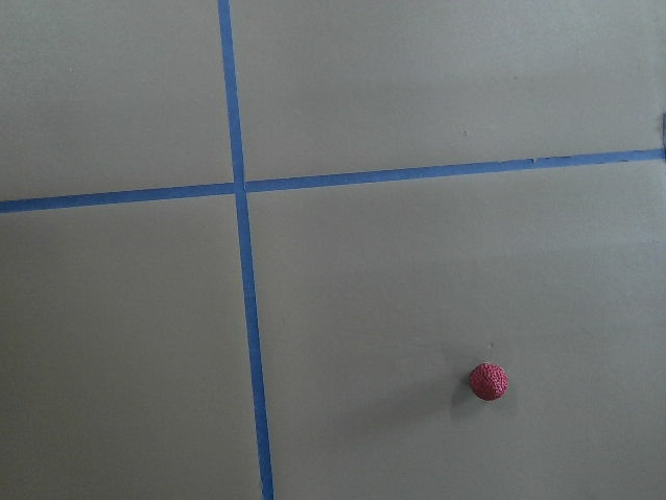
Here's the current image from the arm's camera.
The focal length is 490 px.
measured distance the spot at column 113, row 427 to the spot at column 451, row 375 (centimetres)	29
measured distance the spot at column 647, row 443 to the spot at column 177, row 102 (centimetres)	51
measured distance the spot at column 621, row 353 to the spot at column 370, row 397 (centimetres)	23
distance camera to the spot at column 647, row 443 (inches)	17
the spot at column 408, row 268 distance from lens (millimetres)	426
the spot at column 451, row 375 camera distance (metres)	0.42
